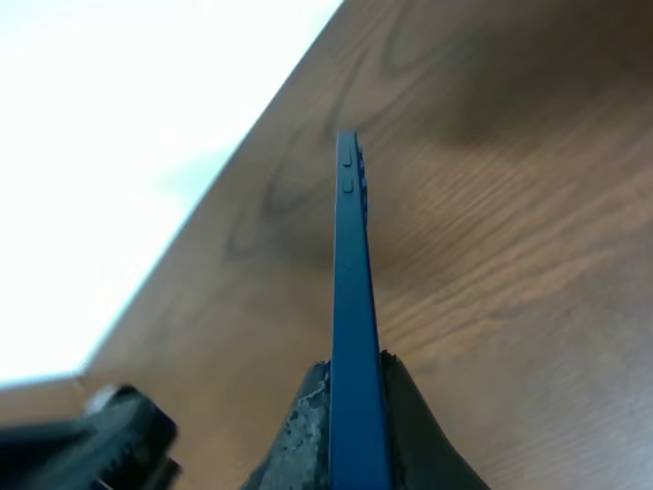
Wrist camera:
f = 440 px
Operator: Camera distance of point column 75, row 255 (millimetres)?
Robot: 583mm
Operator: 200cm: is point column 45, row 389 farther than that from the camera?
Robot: no
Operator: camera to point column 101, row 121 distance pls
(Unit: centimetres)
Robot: 44.3cm
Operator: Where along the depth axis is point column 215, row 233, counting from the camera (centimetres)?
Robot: 57.7cm
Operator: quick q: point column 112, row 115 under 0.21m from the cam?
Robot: no
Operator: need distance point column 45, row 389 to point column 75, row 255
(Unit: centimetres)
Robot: 36.6cm
